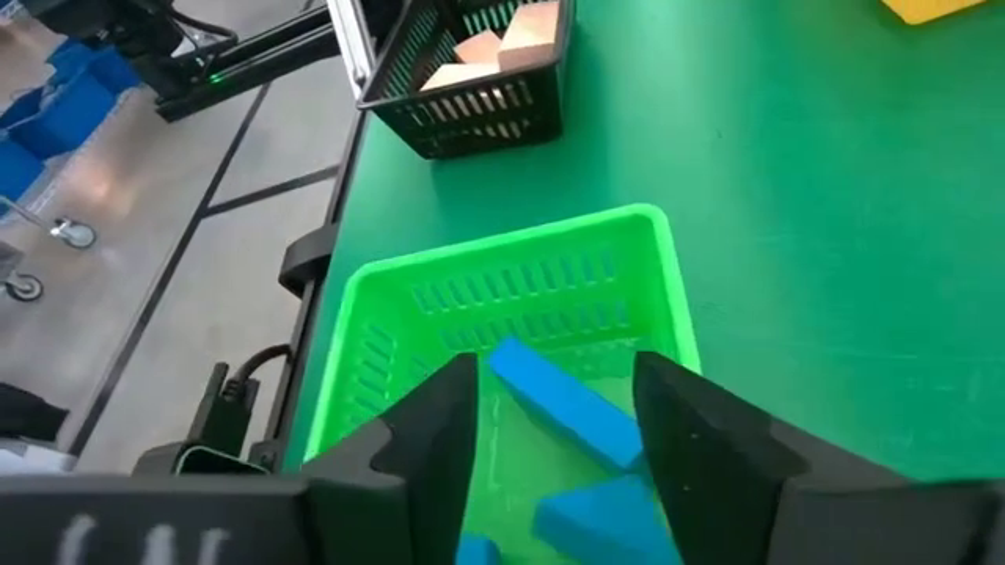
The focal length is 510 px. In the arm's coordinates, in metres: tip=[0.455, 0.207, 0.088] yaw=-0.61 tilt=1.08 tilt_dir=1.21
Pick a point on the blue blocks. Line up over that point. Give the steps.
Blue blocks: pixel (561, 411)
Where the gripper would land: (615, 449)
Gap right in the image ≈ -0.016 m
Gap up in the image ≈ 0.014 m
Image right, in the arm's axes = (cos(yaw), sin(yaw)) = (cos(-0.61), sin(-0.61)) = (0.820, -0.573)
Image up, in the arm's axes = (-sin(yaw), cos(yaw)) = (0.573, 0.820)
Move = gap right · image right + gap up · image up = -0.016 · (0.820, -0.573) + 0.014 · (0.573, 0.820) = (-0.005, 0.021) m
Target = tip + move = (0.455, 0.207) + (-0.005, 0.021) = (0.450, 0.228) m
Distance to move = √((-0.005)² + 0.021²) = 0.022 m
Lined up to begin with (within 0.02 m)? 0.022 ≥ 0.02, so no
